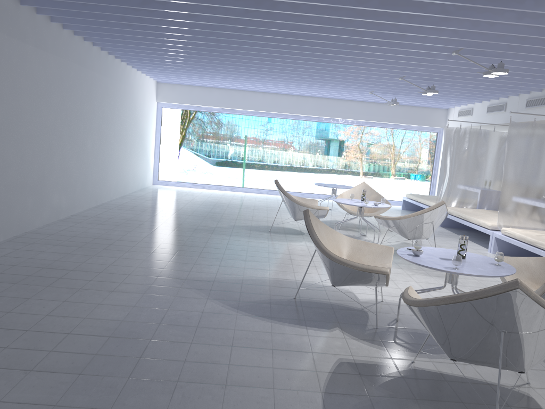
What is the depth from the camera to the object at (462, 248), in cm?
344.3
